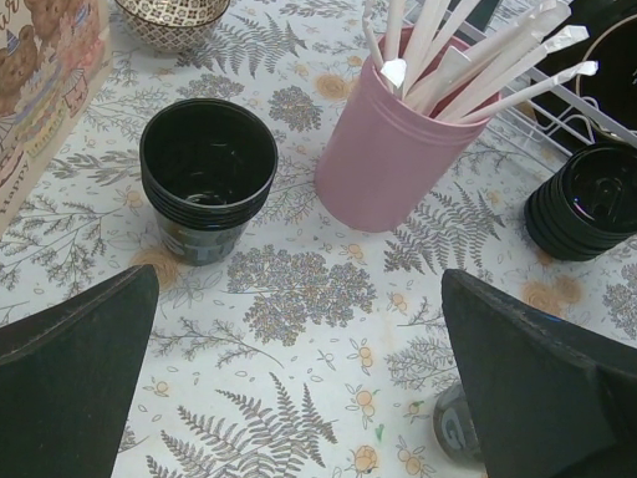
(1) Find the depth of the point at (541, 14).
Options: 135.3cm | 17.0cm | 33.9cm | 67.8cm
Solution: 33.9cm
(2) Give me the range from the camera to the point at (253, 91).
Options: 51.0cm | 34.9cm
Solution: 51.0cm
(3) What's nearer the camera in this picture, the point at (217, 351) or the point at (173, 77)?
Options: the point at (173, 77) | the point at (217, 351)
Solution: the point at (217, 351)
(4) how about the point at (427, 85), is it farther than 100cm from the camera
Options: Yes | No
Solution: No
